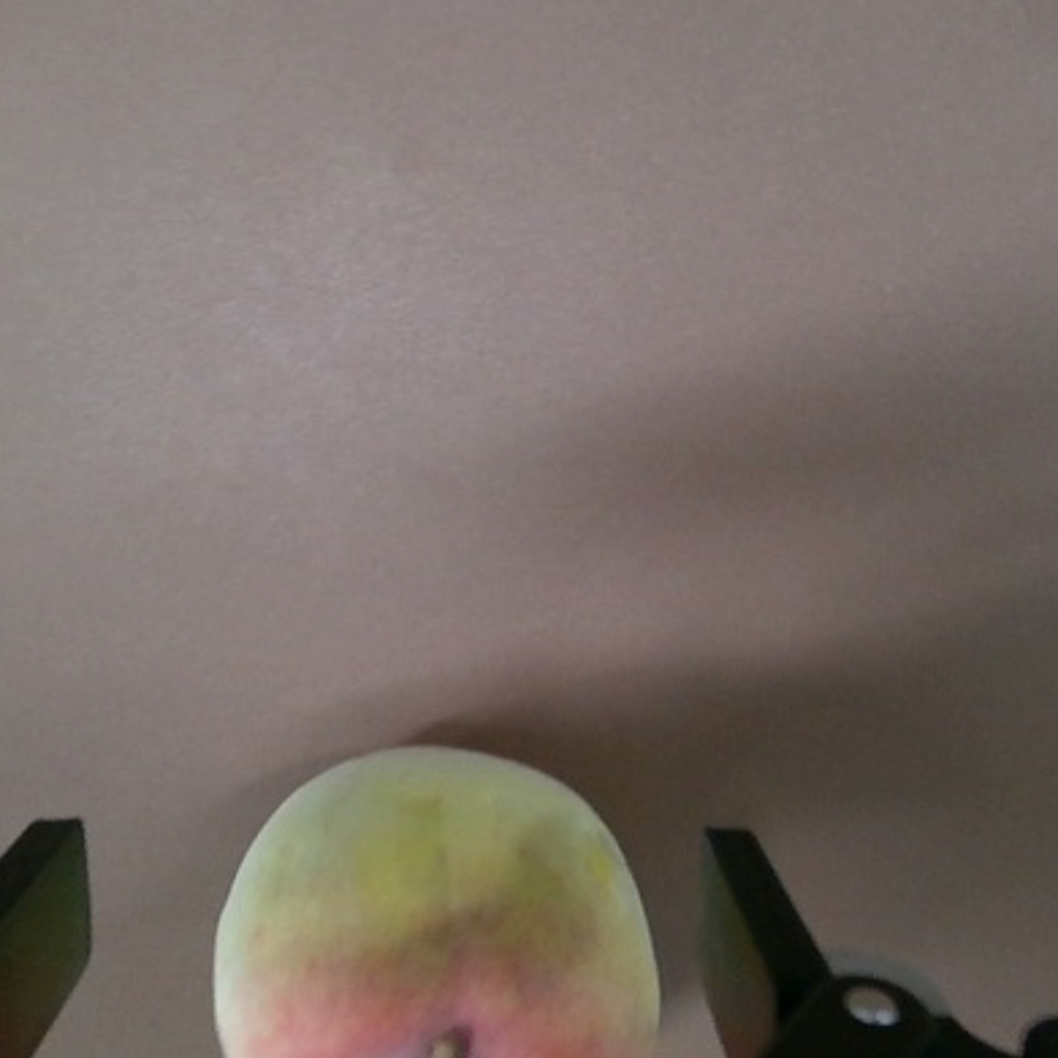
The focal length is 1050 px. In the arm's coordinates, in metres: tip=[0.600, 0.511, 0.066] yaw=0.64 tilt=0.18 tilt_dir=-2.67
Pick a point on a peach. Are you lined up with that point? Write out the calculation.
Peach: pixel (438, 939)
Spot straight below the gripper: (437, 784)
Gap right in the image ≈ 0.004 m
Gap up in the image ≈ -0.020 m
Image right, in the arm's axes = (cos(yaw), sin(yaw)) = (cos(0.64), sin(0.64)) = (0.802, 0.597)
Image up, in the arm's axes = (-sin(yaw), cos(yaw)) = (-0.597, 0.802)
Move = gap right × image right + gap up × image up = 0.004 × (0.802, 0.597) + (-0.020) × (-0.597, 0.802) = (0.015, -0.014) m
New position = tip + move = (0.600, 0.511) + (0.015, -0.014) = (0.615, 0.497) m
Distance to move = √(0.015² + (-0.014)²) = 0.021 m
Lined up (within 0.02 m)? 0.021 ≥ 0.02, so no
